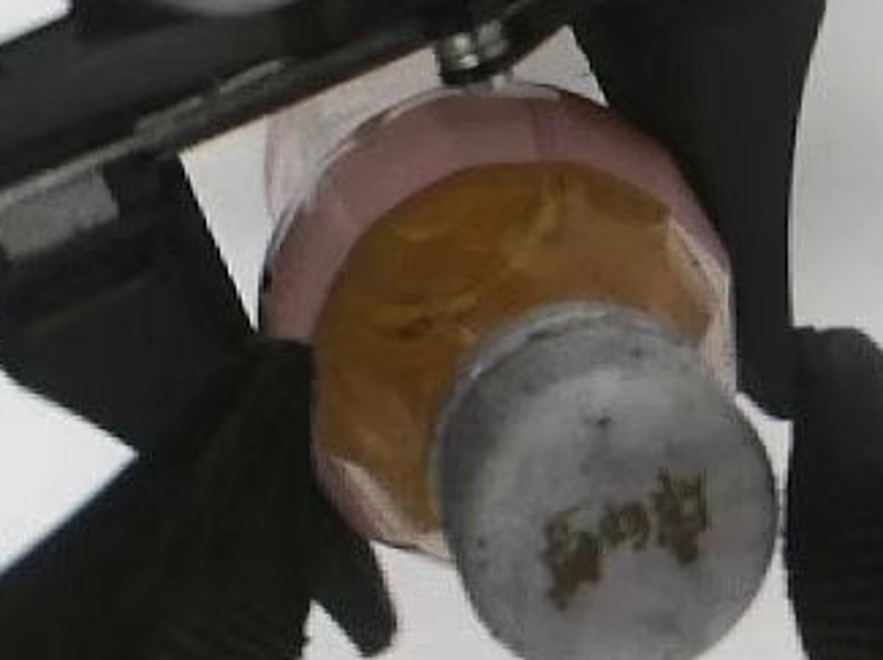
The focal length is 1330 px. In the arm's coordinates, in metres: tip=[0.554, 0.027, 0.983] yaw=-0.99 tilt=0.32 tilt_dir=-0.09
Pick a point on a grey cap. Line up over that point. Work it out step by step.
Grey cap: at (607, 501)
Spot straight below the gripper: (561, 437)
Gap right in the image: about 0.002 m
Gap up in the image: about -0.002 m
Image right, in the arm's axes = (cos(yaw), sin(yaw)) = (cos(-0.99), sin(-0.99)) = (0.549, -0.836)
Image up, in the arm's axes = (-sin(yaw), cos(yaw)) = (0.836, 0.549)
Move = gap right * image right + gap up * image up = 0.002 * (0.549, -0.836) + (-0.002) * (0.836, 0.549) = (-0.001, -0.003) m
New position = tip + move = (0.554, 0.027) + (-0.001, -0.003) = (0.553, 0.024) m
Distance to move = sqrt((-0.001)^2 + (-0.003)^2) = 0.003 m
Lined up already (within 0.02 m)? 0.003 < 0.02, so yes
